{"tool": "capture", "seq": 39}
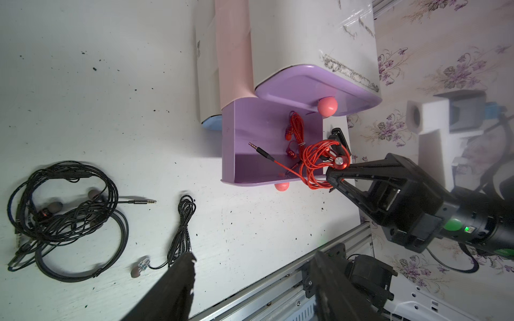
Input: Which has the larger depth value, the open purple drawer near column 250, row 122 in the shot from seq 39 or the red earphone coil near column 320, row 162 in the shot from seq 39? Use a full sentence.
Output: Between the open purple drawer near column 250, row 122 in the shot from seq 39 and the red earphone coil near column 320, row 162 in the shot from seq 39, the object deeper in the scene is the open purple drawer.
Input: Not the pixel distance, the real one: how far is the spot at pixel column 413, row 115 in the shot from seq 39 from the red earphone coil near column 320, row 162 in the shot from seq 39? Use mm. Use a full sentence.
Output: Between the spot at pixel column 413, row 115 in the shot from seq 39 and the red earphone coil near column 320, row 162 in the shot from seq 39, the distance is 105 mm.
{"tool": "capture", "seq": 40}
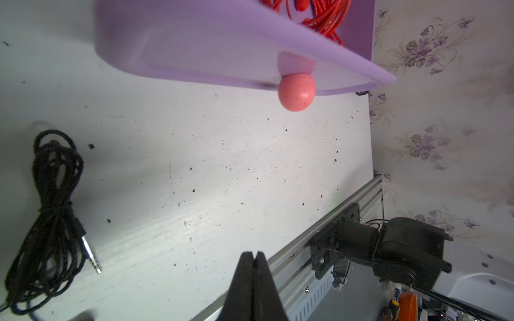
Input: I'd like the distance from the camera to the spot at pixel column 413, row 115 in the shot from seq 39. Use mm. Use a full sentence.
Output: Seen from the camera, the spot at pixel column 413, row 115 in the shot from seq 39 lies at a depth of 186 mm.
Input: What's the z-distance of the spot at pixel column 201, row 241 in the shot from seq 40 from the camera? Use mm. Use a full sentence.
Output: The depth of the spot at pixel column 201, row 241 in the shot from seq 40 is 183 mm.
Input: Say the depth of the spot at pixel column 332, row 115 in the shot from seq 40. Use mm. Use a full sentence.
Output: The distance between the lens and the spot at pixel column 332, row 115 in the shot from seq 40 is 367 mm.
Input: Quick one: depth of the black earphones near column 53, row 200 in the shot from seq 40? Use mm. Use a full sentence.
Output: The z-distance from the camera to the black earphones near column 53, row 200 in the shot from seq 40 is 108 mm.
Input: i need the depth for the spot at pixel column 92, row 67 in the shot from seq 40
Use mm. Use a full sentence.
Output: The z-distance from the camera to the spot at pixel column 92, row 67 in the shot from seq 40 is 129 mm.
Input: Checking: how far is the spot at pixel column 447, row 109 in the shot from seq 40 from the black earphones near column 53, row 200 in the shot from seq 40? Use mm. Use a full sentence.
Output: The spot at pixel column 447, row 109 in the shot from seq 40 and the black earphones near column 53, row 200 in the shot from seq 40 sit about 722 mm from each other.
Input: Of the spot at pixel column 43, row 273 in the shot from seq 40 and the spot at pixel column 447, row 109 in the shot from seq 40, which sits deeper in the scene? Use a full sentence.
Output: For the spot at pixel column 43, row 273 in the shot from seq 40 versus the spot at pixel column 447, row 109 in the shot from seq 40, the deeper object is the spot at pixel column 447, row 109 in the shot from seq 40.
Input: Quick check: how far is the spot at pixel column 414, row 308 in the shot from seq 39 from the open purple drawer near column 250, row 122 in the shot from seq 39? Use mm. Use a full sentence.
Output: The spot at pixel column 414, row 308 in the shot from seq 39 and the open purple drawer near column 250, row 122 in the shot from seq 39 are 447 mm apart.
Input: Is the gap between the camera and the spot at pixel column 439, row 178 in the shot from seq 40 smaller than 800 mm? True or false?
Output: True
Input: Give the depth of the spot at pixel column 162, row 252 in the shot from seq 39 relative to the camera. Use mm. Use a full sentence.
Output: The distance from the camera to the spot at pixel column 162, row 252 in the shot from seq 39 is 265 mm.
